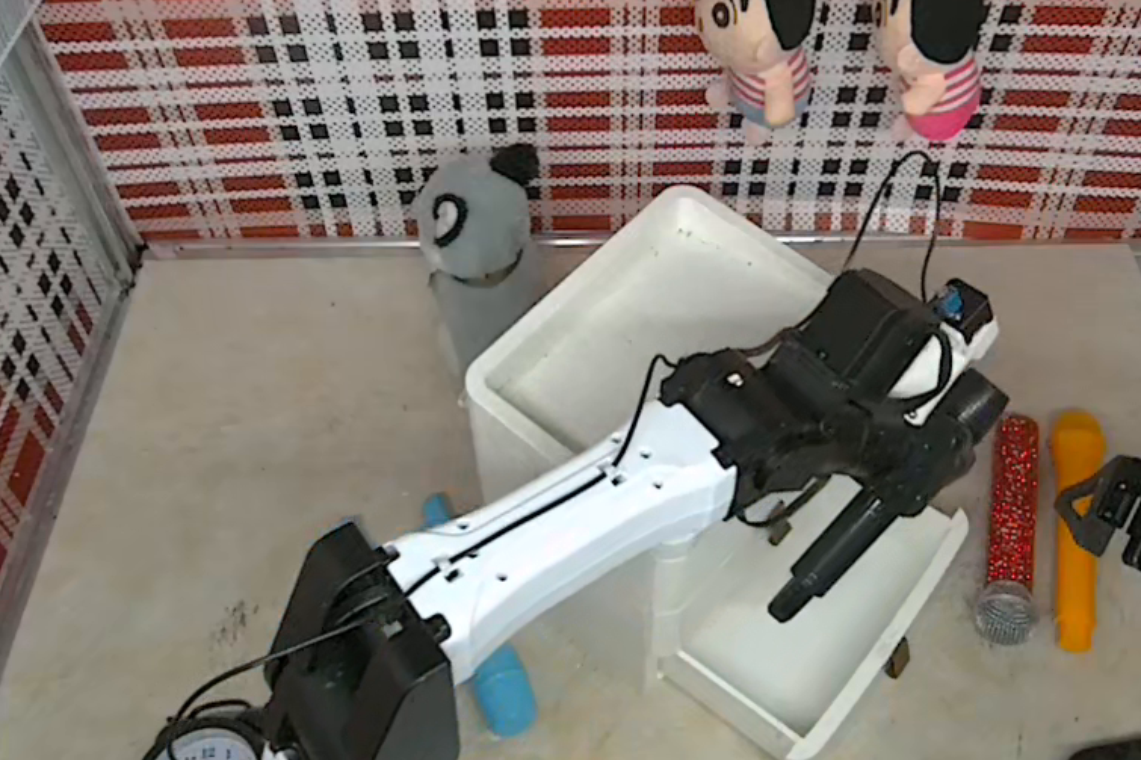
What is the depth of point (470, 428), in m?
0.787
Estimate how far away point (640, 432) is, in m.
0.576
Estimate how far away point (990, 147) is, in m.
1.202
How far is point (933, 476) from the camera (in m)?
0.701
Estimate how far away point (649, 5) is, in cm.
105.9
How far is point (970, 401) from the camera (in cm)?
77.3
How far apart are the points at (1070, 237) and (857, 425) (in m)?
0.736
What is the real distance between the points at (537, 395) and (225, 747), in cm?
37.0
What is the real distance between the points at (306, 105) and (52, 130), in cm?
24.6
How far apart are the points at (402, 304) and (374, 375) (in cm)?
8.2
